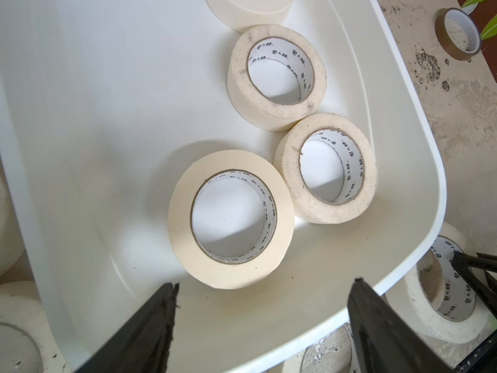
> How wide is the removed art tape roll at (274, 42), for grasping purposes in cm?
approximately 11.8 cm
